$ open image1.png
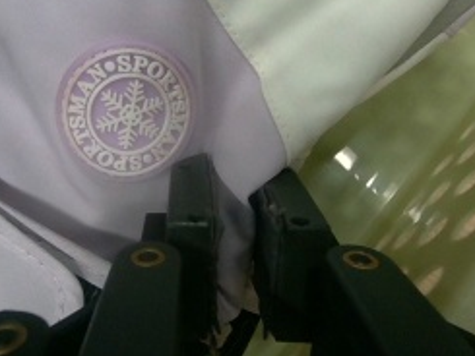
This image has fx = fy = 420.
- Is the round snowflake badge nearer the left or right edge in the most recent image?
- Left
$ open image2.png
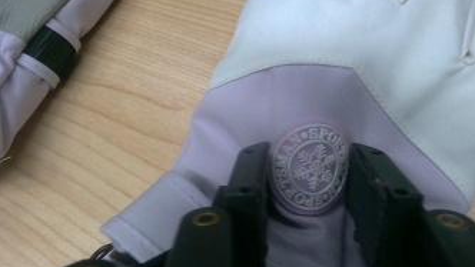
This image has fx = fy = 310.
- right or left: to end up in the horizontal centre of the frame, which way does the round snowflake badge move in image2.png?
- Left
